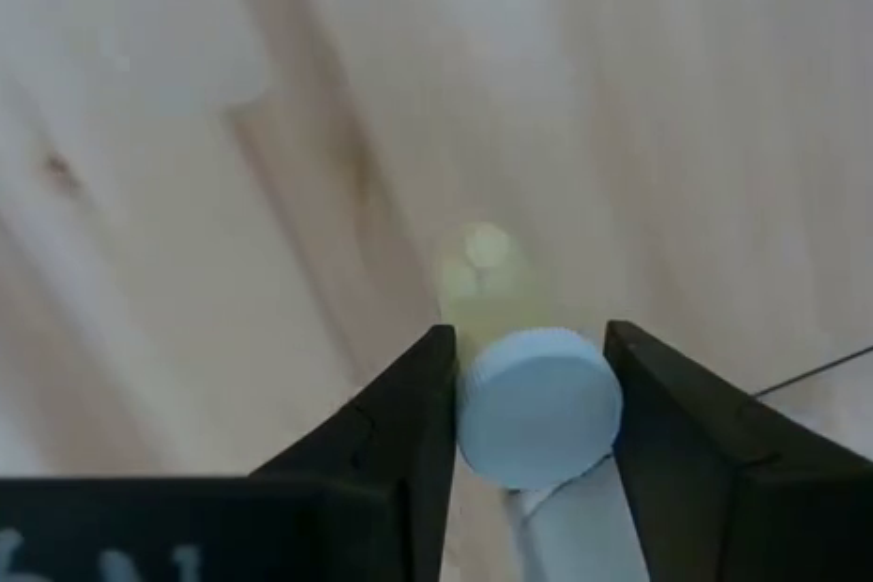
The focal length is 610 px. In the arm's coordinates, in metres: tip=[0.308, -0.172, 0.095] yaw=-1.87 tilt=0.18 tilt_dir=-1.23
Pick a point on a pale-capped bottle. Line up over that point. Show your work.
Pale-capped bottle: pixel (539, 412)
Where the gripper would land: (527, 351)
Gap right in the picture ≈ -0.003 m
Gap up in the picture ≈ -0.001 m
Picture right, in the arm's axes = (cos(yaw), sin(yaw)) = (cos(-1.87), sin(-1.87)) = (-0.295, -0.956)
Picture up, in the arm's axes = (-sin(yaw), cos(yaw)) = (0.956, -0.295)
Move = gap right × picture right + gap up × picture up = -0.003 × (-0.295, -0.956) + (-0.001) × (0.956, -0.295) = (0.000, 0.003) m
Goal = tip + move = (0.308, -0.172) + (0.000, 0.003) = (0.308, -0.169) m
Length of the move = √(0.000² + 0.003²) = 0.003 m
Lined up already (within 0.02 m)? 0.003 < 0.02, so yes
